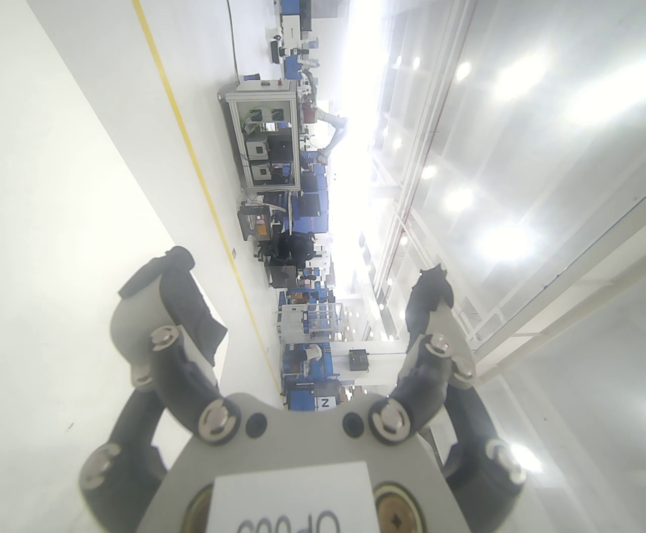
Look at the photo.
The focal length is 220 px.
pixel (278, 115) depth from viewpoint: 2.79 m
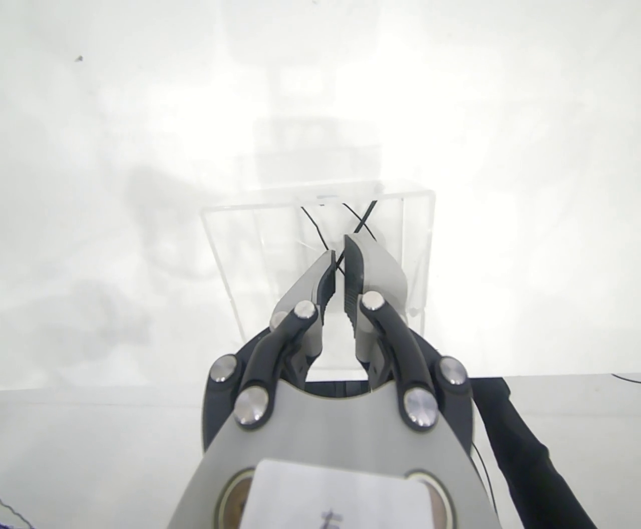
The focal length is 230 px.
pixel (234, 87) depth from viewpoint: 0.11 m
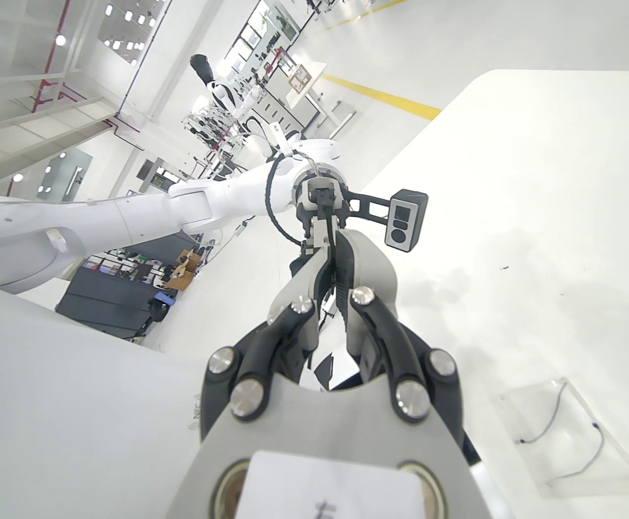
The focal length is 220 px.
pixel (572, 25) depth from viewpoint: 1.22 m
